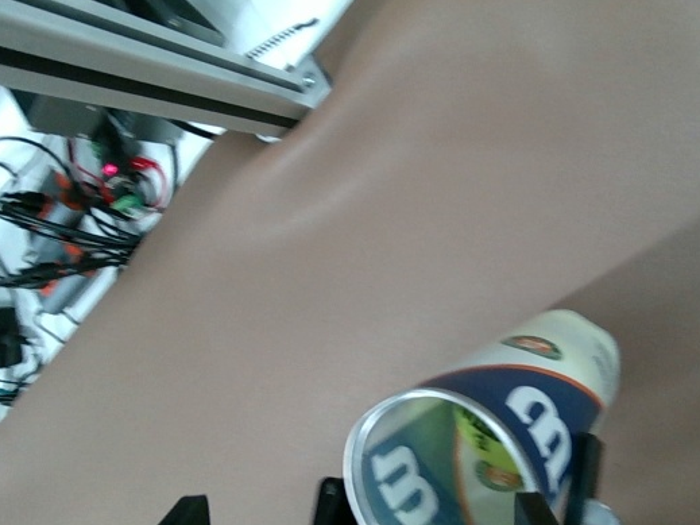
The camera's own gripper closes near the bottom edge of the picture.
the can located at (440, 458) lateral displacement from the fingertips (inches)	right by 1.0
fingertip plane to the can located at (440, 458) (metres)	0.023
